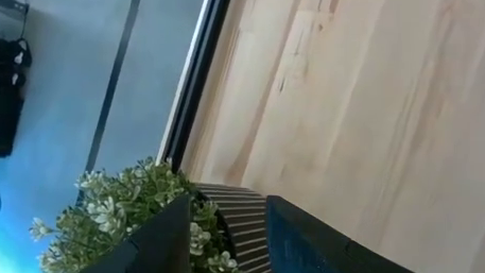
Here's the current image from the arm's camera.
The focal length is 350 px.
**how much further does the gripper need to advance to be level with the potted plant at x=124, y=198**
The potted plant at x=124, y=198 is 0.117m ahead.

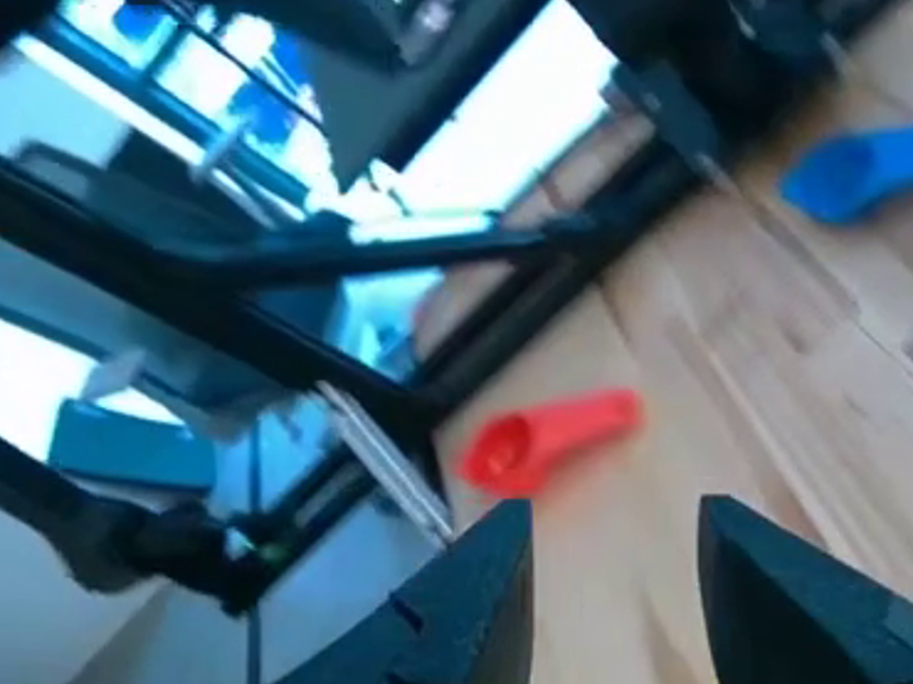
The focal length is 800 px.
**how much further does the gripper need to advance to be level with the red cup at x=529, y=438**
The red cup at x=529, y=438 is 0.414m ahead.

